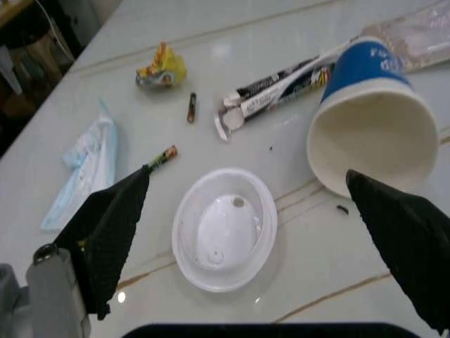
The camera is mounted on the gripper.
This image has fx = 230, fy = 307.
the lid aperture needed:
9.1 centimetres
the paper cup observed depth:
18.7 centimetres
